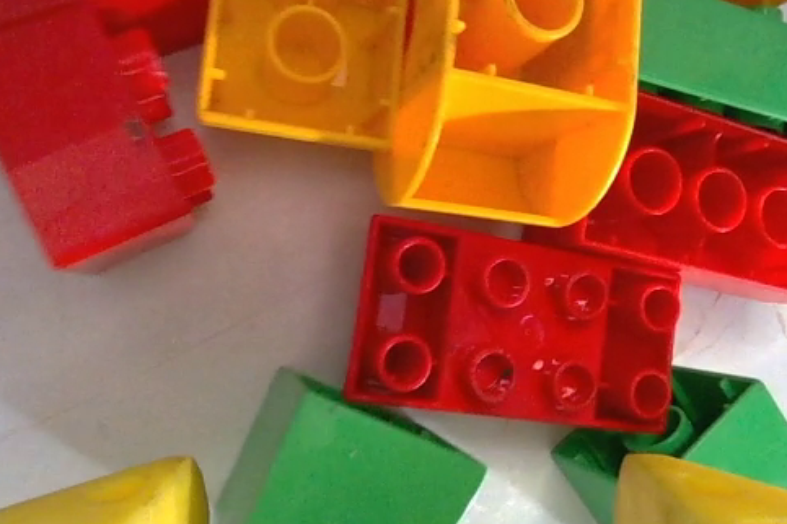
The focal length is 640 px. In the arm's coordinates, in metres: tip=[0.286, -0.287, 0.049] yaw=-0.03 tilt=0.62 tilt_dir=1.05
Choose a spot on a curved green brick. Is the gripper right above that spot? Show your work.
Curved green brick: pixel (341, 506)
Spot straight below the gripper: (406, 486)
Offset right in the image ≈ -0.010 m
Offset up in the image ≈ -0.002 m
Image right, in the arm's axes = (cos(yaw), sin(yaw)) = (cos(-0.03), sin(-0.03)) = (1.000, -0.030)
Image up, in the arm's axes = (-sin(yaw), cos(yaw)) = (0.030, 1.000)
Move = offset right * image right + offset up * image up = -0.010 * (1.000, -0.030) + (-0.002) * (0.030, 1.000) = (-0.010, -0.002) m
New position = tip + move = (0.286, -0.287) + (-0.010, -0.002) = (0.276, -0.289) m
Distance to move = sqrt((-0.010)^2 + (-0.002)^2) = 0.010 m
Lined up (within 0.02 m)? 0.010 < 0.02, so yes
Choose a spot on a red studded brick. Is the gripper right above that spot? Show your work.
Red studded brick: pixel (514, 326)
Spot straight below the gripper: (406, 486)
Offset right in the image ≈ 0.023 m
Offset up in the image ≈ 0.023 m
Image right, in the arm's axes = (cos(yaw), sin(yaw)) = (cos(-0.03), sin(-0.03)) = (1.000, -0.030)
Image up, in the arm's axes = (-sin(yaw), cos(yaw)) = (0.030, 1.000)
Move = offset right * image right + offset up * image up = 0.023 * (1.000, -0.030) + 0.023 * (0.030, 1.000) = (0.024, 0.022) m
New position = tip + move = (0.286, -0.287) + (0.024, 0.022) = (0.310, -0.265) m
Distance to move = sqrt(0.024^2 + 0.022^2) = 0.033 m
Lined up (within 0.02 m)? 0.033 >= 0.02, so no
